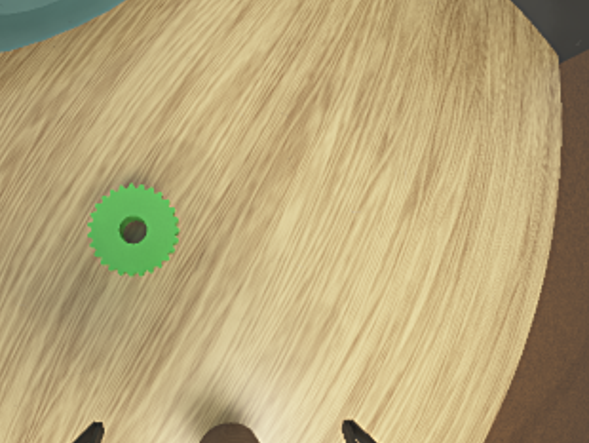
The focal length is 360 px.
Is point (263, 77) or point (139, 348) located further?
point (263, 77)

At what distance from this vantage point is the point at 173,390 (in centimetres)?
14.3

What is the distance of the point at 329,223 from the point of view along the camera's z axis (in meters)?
0.18

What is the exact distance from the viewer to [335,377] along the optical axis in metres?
0.17

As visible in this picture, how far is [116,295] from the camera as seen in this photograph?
0.14 m

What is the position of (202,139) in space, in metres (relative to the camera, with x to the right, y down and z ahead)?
(-0.043, -0.039, 0.163)

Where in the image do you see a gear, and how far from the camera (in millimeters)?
(133, 208), 132 millimeters

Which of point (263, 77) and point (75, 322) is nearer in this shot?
point (75, 322)

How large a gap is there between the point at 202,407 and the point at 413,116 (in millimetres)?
202

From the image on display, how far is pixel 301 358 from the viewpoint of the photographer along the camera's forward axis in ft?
0.55

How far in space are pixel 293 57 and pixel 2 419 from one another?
243 millimetres

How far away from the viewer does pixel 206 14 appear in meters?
0.17

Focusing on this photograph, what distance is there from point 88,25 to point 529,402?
6.278 ft

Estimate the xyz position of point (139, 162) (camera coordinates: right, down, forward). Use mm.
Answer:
(-70, -28, 151)

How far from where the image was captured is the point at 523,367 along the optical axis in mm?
1275

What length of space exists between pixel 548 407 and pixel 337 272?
6.514 ft

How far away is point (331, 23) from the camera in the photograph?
0.20 m
